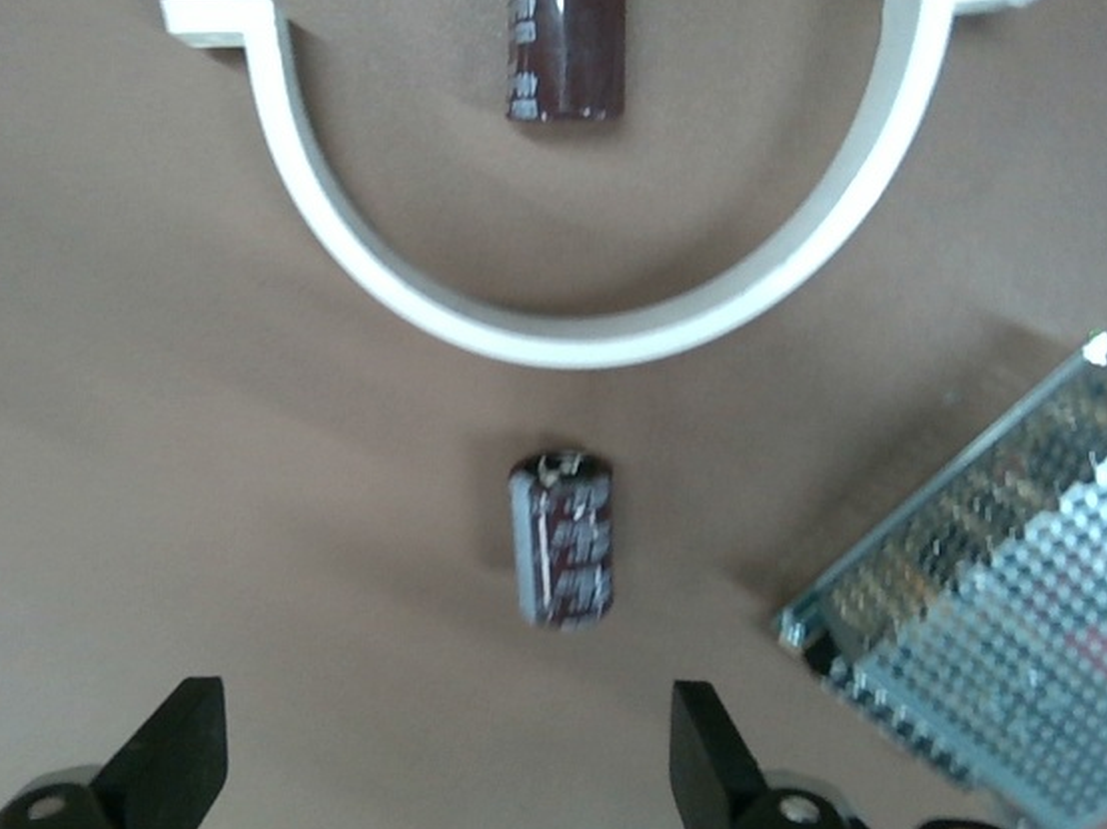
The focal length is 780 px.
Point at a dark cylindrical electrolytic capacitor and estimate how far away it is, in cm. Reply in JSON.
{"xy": [566, 14], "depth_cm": 17.5}
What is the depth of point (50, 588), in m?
0.266
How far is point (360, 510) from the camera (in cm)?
25.0
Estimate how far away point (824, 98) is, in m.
0.200
